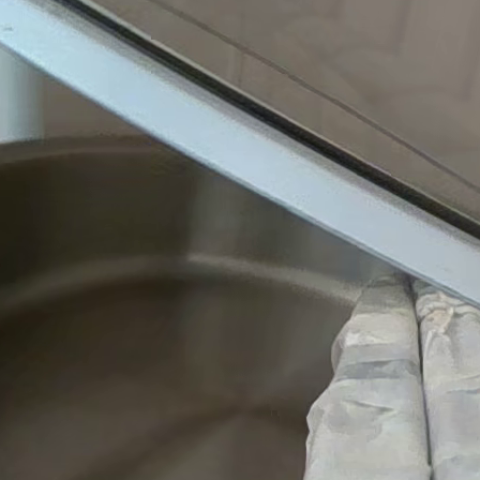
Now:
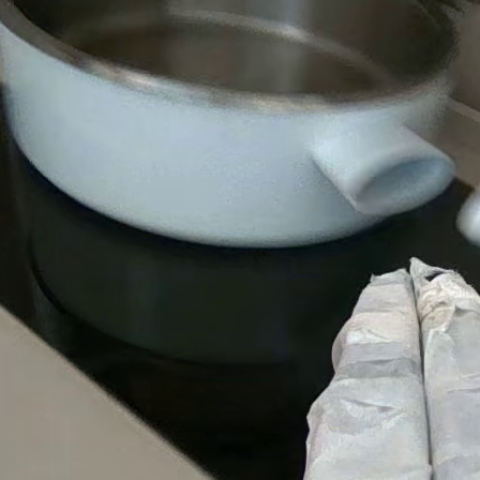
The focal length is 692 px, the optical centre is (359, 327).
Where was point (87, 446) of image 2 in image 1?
out of view
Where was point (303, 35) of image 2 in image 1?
hidden
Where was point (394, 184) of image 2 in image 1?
out of view
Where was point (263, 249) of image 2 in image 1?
out of view
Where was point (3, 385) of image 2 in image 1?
out of view
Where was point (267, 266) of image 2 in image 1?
out of view
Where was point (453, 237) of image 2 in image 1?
out of view
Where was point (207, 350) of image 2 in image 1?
out of view
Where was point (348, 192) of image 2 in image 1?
out of view
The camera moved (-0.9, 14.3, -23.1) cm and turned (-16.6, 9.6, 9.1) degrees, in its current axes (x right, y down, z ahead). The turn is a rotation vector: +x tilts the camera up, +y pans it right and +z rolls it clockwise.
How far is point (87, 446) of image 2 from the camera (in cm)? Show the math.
Match in image 1: out of view, so can't triangulate
Estimated depth ≈ 33.8 cm
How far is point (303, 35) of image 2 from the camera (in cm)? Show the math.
Match in image 1: hidden, so can't triangulate
Estimated depth ≈ 61.6 cm
